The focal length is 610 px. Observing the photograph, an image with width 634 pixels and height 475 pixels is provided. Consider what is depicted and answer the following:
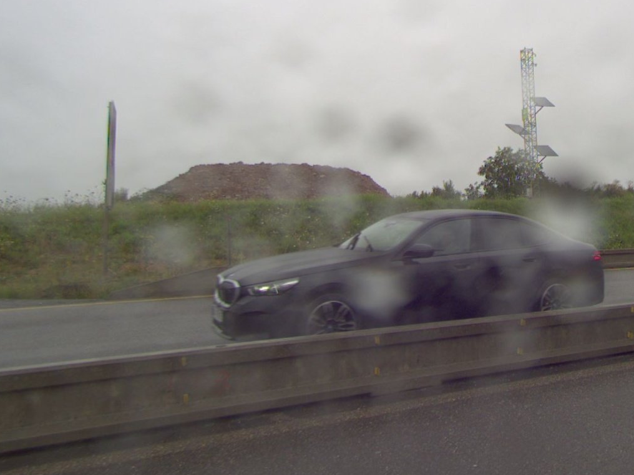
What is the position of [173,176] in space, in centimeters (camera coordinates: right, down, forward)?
(-707, -305, 3281)

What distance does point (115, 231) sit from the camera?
19.4m

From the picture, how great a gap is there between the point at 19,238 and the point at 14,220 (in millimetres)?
1145

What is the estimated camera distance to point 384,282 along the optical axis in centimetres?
667

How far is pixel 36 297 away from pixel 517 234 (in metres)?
8.23

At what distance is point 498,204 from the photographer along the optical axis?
24.7 metres

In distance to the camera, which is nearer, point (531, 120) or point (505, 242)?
point (505, 242)

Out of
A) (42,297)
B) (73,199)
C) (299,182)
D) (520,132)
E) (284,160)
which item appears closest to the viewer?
(42,297)

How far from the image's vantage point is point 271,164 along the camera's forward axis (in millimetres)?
34939

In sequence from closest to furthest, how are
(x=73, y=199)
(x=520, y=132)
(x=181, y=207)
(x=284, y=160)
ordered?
1. (x=181, y=207)
2. (x=73, y=199)
3. (x=284, y=160)
4. (x=520, y=132)

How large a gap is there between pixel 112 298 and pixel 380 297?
20.6 feet

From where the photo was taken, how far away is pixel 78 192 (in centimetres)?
2192

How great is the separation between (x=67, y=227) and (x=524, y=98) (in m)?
29.6

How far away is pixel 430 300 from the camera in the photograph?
268 inches

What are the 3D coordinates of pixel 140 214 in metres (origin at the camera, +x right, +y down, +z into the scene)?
(-5.40, -0.72, 20.54)

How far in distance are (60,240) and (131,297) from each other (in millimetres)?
8363

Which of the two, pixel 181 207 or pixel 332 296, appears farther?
pixel 181 207

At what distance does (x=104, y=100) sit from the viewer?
12551mm

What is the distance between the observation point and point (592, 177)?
50.8 meters

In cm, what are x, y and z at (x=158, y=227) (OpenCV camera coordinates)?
(-470, -32, 1989)

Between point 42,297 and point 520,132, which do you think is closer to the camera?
point 42,297

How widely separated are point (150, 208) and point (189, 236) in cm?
223

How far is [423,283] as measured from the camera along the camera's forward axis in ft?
22.2
